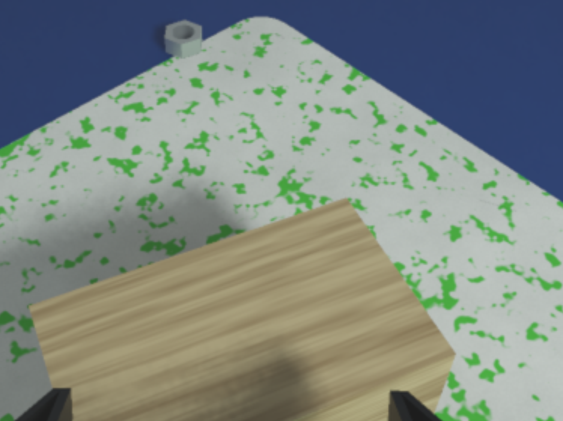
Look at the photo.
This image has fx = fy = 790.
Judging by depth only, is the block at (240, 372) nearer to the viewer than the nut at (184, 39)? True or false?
True
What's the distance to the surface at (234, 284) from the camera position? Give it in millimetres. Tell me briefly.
The surface at (234, 284) appears at a camera distance of 203 mm.
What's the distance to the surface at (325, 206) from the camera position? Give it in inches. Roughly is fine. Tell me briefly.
Measured from the camera, the surface at (325, 206) is 9 in away.
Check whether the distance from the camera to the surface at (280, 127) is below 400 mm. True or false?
True
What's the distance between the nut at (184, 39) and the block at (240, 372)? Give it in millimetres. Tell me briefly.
The distance separating the nut at (184, 39) and the block at (240, 372) is roughly 204 mm.
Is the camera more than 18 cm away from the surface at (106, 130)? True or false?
True
